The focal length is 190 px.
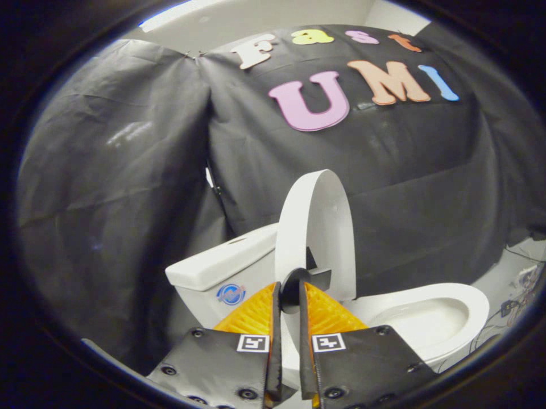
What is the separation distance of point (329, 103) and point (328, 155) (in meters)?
0.252

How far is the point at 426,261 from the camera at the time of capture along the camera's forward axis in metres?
0.534

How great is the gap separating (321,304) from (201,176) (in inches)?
25.87

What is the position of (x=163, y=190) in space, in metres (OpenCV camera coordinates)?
(-0.318, -0.051, 0.472)

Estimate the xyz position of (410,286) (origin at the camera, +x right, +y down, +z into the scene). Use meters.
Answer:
(0.571, 0.399, 0.553)

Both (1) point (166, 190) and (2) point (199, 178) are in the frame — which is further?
(2) point (199, 178)

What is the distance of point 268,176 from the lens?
0.695 m

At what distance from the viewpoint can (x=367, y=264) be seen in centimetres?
61.3

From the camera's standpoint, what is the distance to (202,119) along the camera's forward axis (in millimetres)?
670

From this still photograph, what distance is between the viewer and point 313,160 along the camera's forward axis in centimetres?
64.8

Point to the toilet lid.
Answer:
(317, 226)

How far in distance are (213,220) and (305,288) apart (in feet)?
1.861

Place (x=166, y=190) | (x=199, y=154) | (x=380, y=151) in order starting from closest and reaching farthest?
(x=166, y=190) → (x=380, y=151) → (x=199, y=154)

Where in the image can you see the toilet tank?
[218, 264]

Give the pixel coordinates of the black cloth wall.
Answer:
(125, 171)

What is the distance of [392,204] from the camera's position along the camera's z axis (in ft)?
1.906

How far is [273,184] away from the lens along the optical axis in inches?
27.23

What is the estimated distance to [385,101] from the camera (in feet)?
1.725

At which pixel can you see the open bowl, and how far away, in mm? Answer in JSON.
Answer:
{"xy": [426, 317], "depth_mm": 217}

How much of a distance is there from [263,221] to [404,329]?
613mm

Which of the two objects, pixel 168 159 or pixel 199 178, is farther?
pixel 199 178
